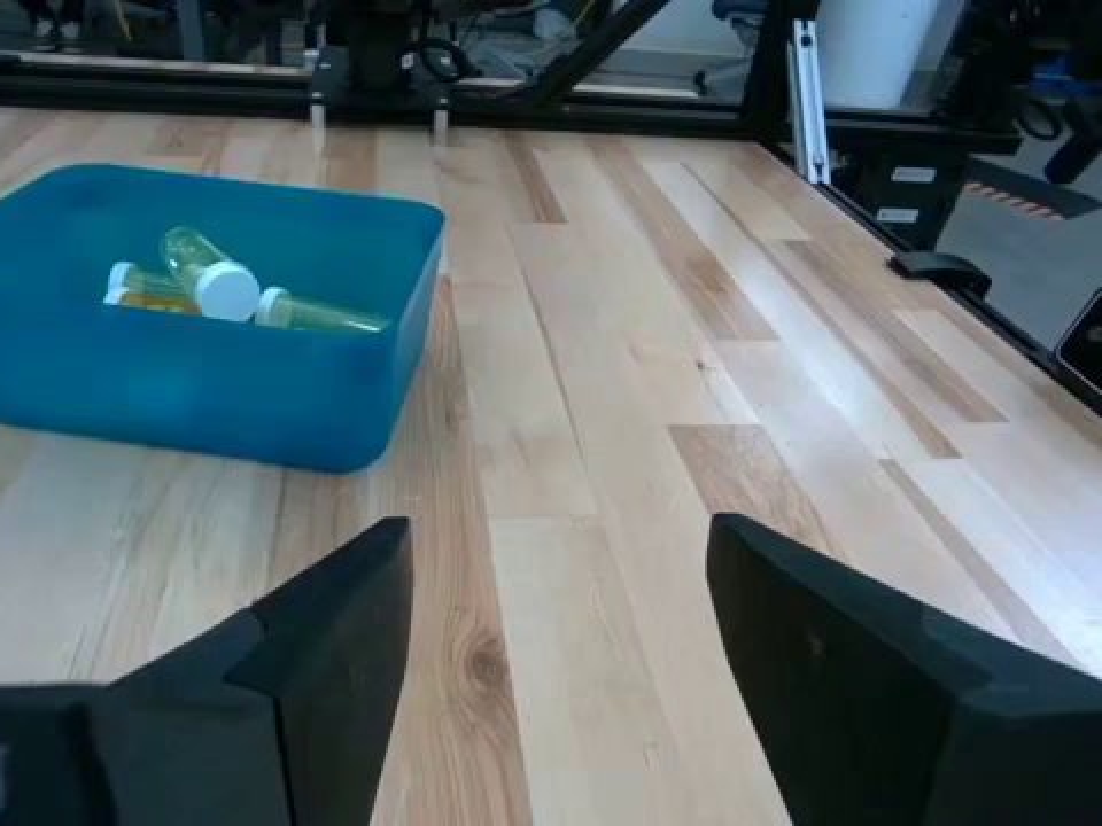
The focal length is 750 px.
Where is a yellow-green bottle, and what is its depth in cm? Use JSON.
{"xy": [212, 276], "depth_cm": 30.6}
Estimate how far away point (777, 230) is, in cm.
54.8
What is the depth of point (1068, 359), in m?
0.390
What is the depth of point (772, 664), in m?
0.087
